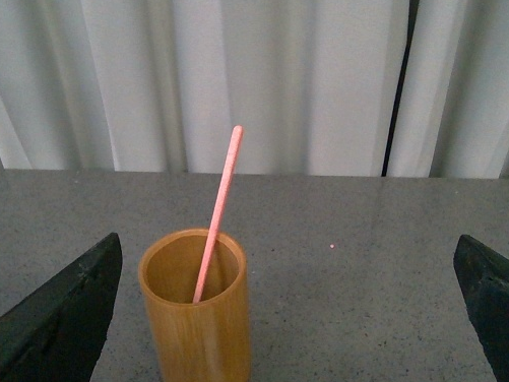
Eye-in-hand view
Input: how much do i slide the jaws over and up or down so they're lined up on the holder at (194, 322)
A rough figure will do. Say it as you would aloud.
Output: left: four centimetres; down: seventeen centimetres
Input: Say whether the chopstick is less than 40 centimetres from the pincer tips. Reply YES or NO.
Output: YES
